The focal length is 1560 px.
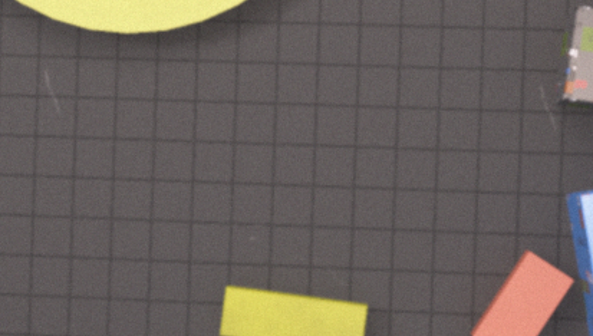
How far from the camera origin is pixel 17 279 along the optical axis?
912 millimetres

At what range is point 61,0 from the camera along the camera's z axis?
2.924ft

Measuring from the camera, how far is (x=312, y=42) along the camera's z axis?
2.966 ft

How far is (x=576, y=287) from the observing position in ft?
2.931

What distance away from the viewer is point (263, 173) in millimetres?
904

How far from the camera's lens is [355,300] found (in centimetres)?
90.0

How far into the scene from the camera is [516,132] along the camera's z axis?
0.897 metres

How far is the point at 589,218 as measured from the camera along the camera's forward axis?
831mm
